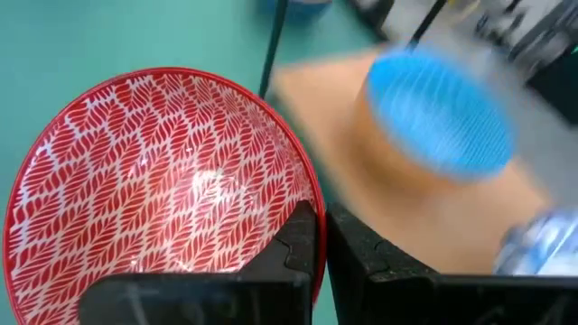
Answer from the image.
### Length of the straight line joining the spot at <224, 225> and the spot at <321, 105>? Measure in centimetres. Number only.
17.1

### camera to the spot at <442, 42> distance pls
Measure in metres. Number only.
2.139

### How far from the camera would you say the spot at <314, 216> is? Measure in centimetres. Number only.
9.0

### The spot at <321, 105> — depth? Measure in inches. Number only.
10.6

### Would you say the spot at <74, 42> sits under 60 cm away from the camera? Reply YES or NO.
YES.

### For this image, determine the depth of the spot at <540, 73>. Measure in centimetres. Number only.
204.1

